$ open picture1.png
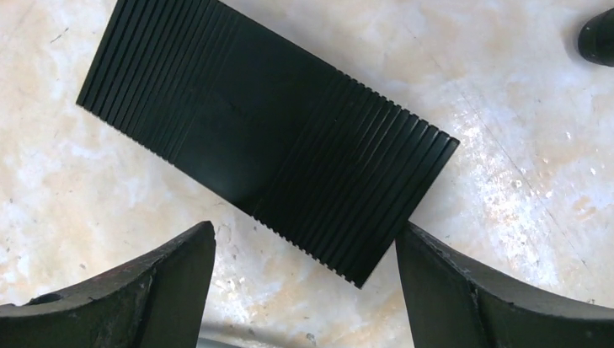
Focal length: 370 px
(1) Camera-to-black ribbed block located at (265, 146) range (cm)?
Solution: 13.8
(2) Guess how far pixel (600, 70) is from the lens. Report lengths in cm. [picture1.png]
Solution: 13.5
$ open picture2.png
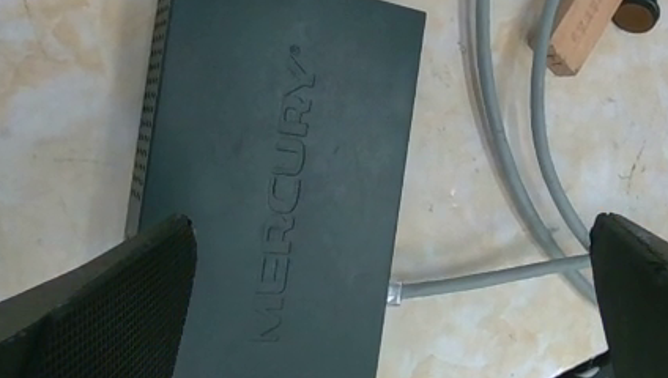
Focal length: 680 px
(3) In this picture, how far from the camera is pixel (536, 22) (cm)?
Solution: 32.6
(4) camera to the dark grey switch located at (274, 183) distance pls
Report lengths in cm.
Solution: 25.3
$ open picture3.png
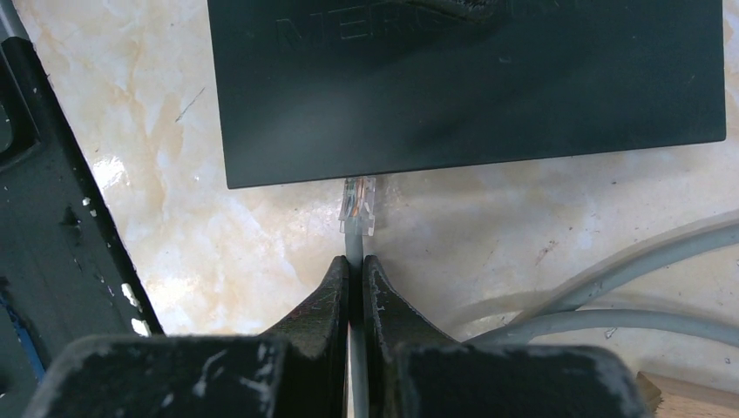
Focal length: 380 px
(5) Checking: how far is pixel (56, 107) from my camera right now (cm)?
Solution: 17.3
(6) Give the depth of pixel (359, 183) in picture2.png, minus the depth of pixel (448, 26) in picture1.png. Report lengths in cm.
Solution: 12.3
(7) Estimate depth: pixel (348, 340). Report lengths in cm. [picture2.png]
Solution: 27.4
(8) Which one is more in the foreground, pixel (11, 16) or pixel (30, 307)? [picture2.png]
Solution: pixel (30, 307)
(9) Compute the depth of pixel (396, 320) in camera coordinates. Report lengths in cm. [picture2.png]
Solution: 31.0
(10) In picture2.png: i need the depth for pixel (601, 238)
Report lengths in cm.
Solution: 13.9
